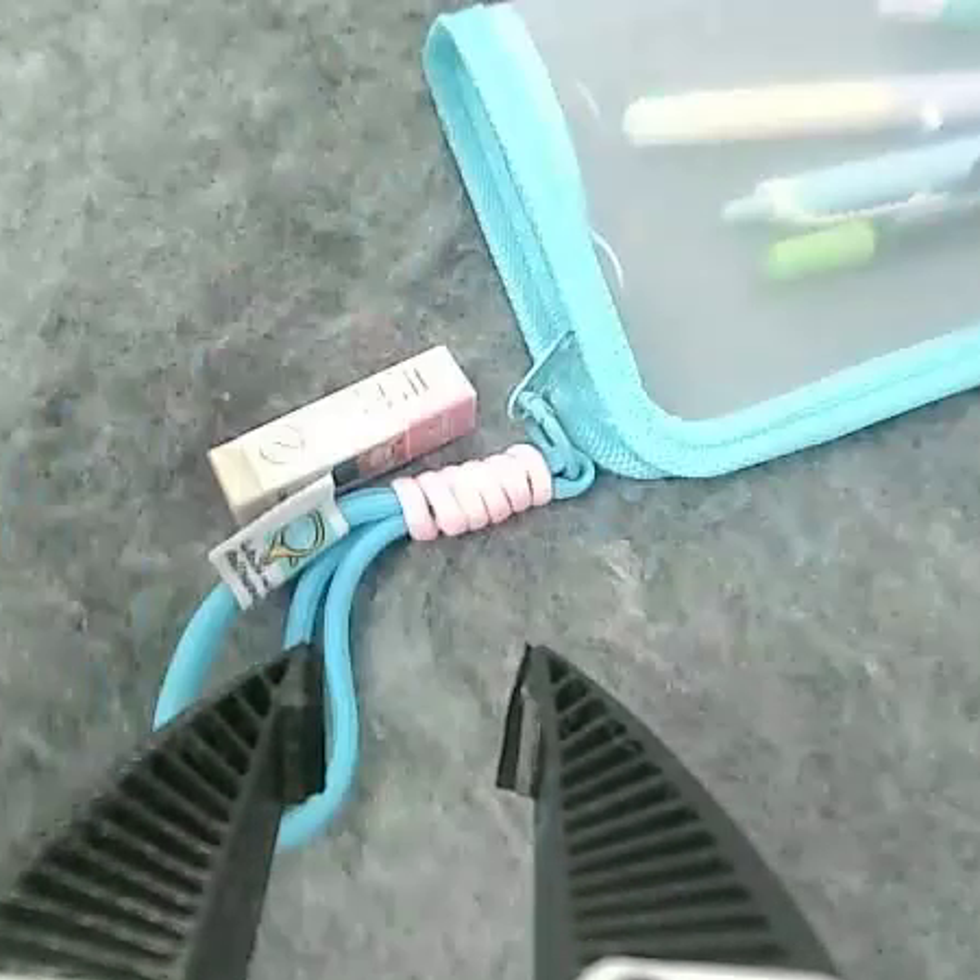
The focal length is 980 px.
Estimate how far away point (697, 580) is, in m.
0.229
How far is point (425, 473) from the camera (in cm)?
22.9
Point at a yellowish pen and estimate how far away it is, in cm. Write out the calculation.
Pixel: (776, 109)
Opposite edges: (851, 78), (855, 132)
Size in pixels = √((855 − 851)² + (132 − 78)²) = 54 px
True size ≈ 1.5 cm
Distance = focal length × true size / size in pixels = 980 × 1.5 / 54 = 27.2 cm
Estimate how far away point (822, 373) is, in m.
0.238
